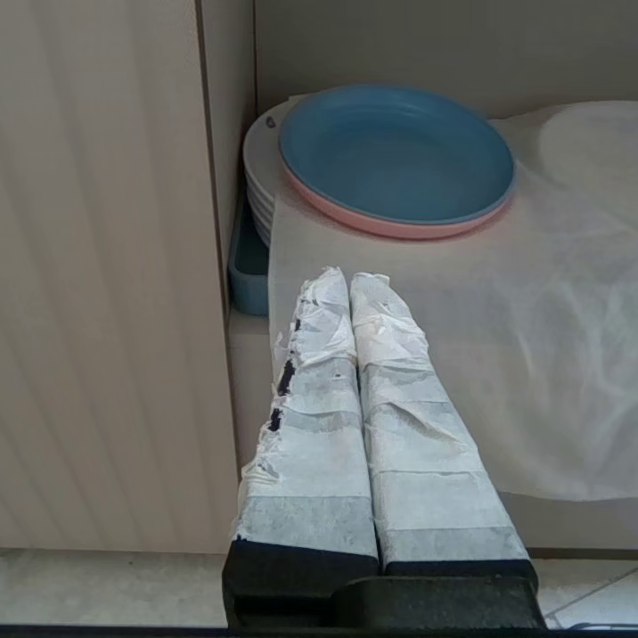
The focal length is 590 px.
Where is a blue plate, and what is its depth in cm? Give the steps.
Location: (388, 148)
Edges: (280, 144), (513, 165)
Size in the image = √((513 - 280)² + (165 - 144)²) = 234 px
True size ≈ 19.1 cm
Depth = focal length × true size / size in the image = 590 × 19.1 / 234 = 48.2 cm
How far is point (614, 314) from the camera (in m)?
0.430
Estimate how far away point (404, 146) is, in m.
0.506
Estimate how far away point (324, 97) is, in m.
0.512
